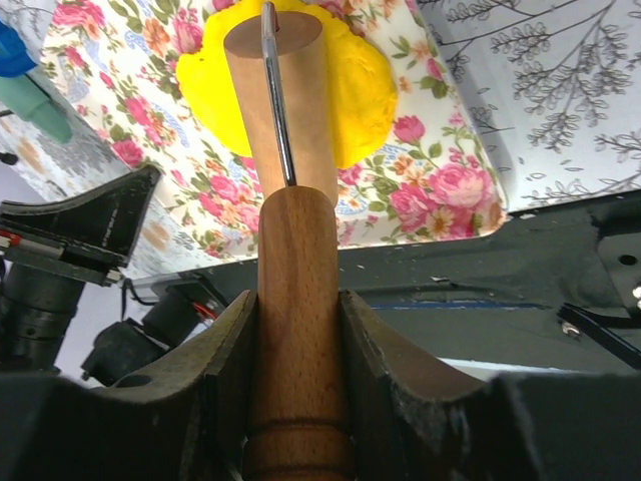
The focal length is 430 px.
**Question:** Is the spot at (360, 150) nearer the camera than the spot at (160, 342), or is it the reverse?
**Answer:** the spot at (360, 150)

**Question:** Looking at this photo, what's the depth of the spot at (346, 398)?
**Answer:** about 4.3 in

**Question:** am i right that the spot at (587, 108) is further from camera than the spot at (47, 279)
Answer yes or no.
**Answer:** no

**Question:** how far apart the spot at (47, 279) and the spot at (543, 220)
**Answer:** about 13.3 in

